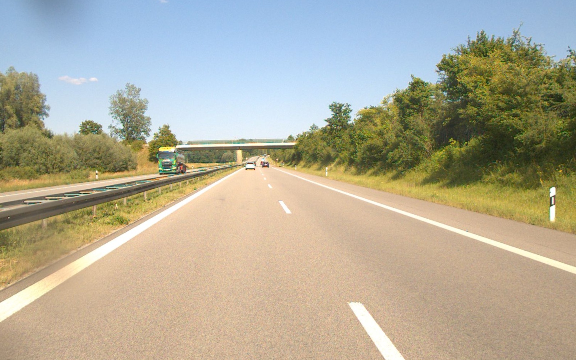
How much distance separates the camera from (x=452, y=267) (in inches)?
362

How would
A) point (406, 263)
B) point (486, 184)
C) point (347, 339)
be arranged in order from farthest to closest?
point (486, 184) → point (406, 263) → point (347, 339)

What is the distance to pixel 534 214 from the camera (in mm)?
17865

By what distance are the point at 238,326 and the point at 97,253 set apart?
5.05 metres

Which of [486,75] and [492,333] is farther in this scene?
[486,75]

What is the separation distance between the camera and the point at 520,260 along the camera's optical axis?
32.9 ft

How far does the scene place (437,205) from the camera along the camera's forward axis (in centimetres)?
2247

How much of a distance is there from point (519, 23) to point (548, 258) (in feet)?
99.6

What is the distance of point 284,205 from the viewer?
21709mm

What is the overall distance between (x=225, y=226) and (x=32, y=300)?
8149mm

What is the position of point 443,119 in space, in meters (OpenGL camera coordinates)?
(12.39, 4.64, -49.56)

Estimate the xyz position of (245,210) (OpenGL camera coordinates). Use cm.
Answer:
(-134, -91, -1918)

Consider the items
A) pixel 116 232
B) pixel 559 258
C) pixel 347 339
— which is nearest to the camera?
pixel 347 339

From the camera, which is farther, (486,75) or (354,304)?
(486,75)

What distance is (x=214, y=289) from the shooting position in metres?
7.40

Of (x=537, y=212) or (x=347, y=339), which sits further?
(x=537, y=212)

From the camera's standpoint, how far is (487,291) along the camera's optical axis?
7.55 m

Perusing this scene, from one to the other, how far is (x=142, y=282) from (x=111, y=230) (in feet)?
20.0

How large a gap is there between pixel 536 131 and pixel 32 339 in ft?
78.7

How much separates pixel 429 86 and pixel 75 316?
4597cm

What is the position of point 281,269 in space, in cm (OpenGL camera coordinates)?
(-9, -121, -880)

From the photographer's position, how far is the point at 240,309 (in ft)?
21.3

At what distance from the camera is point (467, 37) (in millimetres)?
42436
